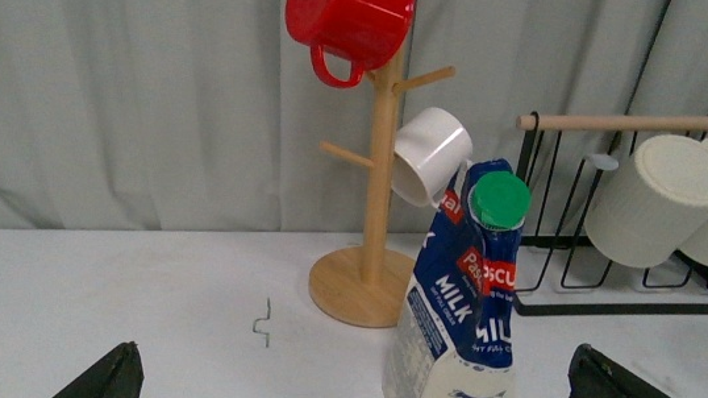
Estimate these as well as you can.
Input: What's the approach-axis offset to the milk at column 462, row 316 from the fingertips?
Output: ~17.7 centimeters
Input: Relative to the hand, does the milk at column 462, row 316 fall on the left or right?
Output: right
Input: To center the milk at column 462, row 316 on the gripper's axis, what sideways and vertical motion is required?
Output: 9.3 centimeters to the right / 13.4 centimeters down
